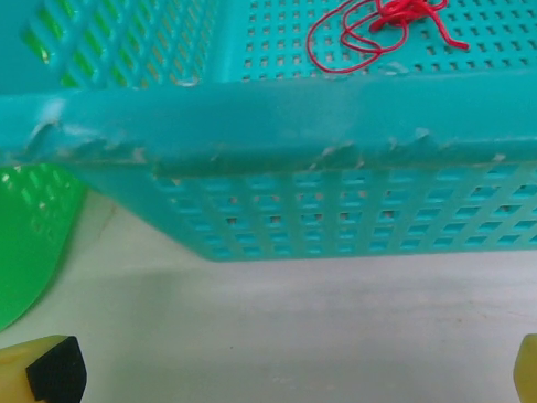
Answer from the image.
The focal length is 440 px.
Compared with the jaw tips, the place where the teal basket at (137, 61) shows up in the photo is higher.
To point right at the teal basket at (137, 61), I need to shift 2.3 inches to the left and 1.9 inches up.
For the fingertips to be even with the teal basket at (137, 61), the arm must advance 3.6 inches.
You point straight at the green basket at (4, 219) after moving 3.5 inches to the left and 0.3 inches up.
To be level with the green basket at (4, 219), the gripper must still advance 1.8 inches.
